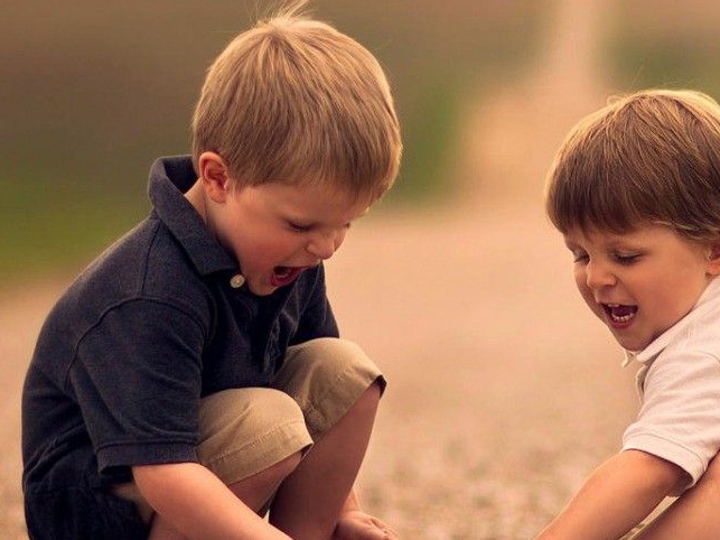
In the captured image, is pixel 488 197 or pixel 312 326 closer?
pixel 312 326

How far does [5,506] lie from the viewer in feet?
21.3

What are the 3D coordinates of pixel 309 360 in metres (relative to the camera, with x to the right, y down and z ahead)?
(-0.12, 0.21, 4.14)

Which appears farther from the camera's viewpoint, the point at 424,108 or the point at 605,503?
the point at 424,108

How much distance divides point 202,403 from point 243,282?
291 millimetres

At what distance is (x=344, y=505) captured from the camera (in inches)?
167

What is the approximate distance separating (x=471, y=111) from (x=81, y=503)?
975 inches

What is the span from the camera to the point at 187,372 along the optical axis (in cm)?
380

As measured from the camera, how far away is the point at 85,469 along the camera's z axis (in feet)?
13.1

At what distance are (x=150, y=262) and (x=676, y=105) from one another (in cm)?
125

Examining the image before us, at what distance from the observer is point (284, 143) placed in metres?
3.76

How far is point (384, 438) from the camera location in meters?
8.14

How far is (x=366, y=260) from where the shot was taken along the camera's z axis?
17429 millimetres

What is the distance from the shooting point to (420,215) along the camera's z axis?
23431 millimetres

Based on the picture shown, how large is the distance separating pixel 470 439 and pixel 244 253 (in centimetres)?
429

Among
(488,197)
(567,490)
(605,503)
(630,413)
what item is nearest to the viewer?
(605,503)

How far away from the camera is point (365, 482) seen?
6953 millimetres

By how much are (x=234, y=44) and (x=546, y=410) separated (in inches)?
205

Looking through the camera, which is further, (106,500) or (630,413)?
(630,413)

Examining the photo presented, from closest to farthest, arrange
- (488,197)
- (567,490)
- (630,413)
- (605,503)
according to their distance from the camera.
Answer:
(605,503) → (567,490) → (630,413) → (488,197)

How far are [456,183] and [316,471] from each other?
2177 cm

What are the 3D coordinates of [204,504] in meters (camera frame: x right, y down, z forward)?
(-0.32, 0.49, 3.68)

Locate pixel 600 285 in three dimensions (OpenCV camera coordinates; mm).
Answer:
(554, 35, 3983)
